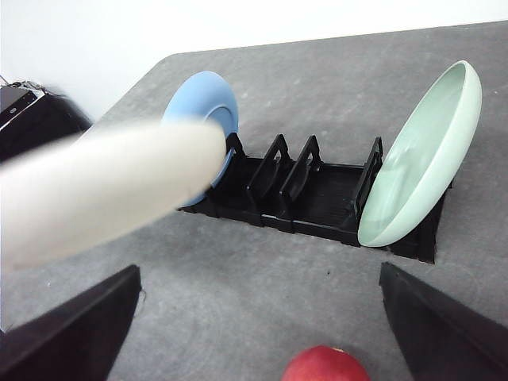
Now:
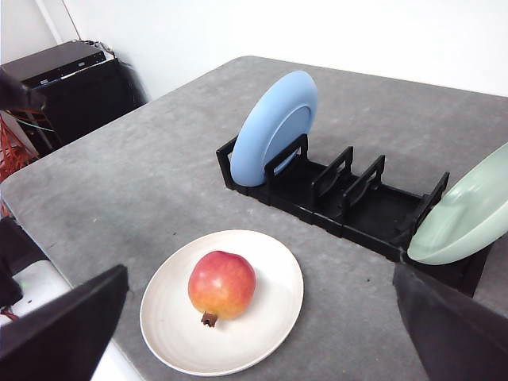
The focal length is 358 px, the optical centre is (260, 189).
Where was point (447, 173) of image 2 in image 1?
[378, 138]
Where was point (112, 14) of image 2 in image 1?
[27, 50]
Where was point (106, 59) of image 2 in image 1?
[37, 97]
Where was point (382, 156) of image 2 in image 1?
[312, 136]
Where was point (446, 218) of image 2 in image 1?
[391, 184]
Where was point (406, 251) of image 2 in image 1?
[356, 233]
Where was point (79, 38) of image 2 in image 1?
[6, 82]
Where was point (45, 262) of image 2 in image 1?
hidden
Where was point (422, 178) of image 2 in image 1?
[363, 144]
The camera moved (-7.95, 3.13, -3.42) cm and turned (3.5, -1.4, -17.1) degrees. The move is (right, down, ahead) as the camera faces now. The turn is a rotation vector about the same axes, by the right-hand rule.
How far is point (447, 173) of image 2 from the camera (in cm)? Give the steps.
In image 1: (378, 138)
Lens distortion: small
Corrected for the turn = (378, 138) rotated by (-3.5, 1.4, 17.1) degrees = (394, 198)
Shift in x = 394 - 447 = -53 px
Pixels from centre = 394 - 260 = 134 px
Depth = (focal length * move right - pixels from centre * move ahead) / shift = (358 * (-7.95) - 134 * (-3.42)) / (-53) = (-2846.1 - (-458.28)) / (-53) = -2387.82 / (-53) = 45.1 cm
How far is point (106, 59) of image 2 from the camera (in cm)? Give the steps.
In image 1: (37, 97)
Lens distortion: small
Corrected for the turn = (37, 97) rotated by (-3.5, 1.4, 17.1) degrees = (85, 63)
Shift in x = 85 - 106 = -21 px
Pixels from centre = 85 - 260 = -175 px
Depth = (focal length * move right - pixels from centre * move ahead) / shift = (358 * (-7.95) - (-175) * (-3.42)) / (-21) = (-2846.1 - 598.5) / (-21) = -3444.6 / (-21) = 164.0 cm
